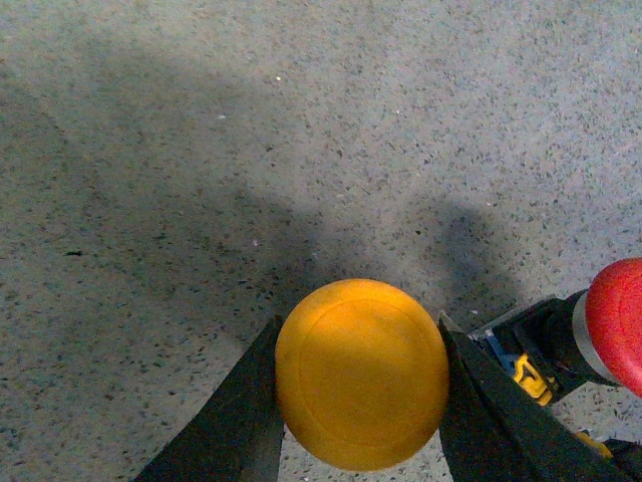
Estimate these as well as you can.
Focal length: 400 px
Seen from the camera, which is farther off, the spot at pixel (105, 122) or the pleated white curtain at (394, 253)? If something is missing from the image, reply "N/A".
N/A
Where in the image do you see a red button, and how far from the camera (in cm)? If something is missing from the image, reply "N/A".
(619, 320), 9.8 cm
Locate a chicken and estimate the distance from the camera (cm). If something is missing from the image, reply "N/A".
N/A
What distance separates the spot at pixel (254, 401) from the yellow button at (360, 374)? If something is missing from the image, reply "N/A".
2.2 cm
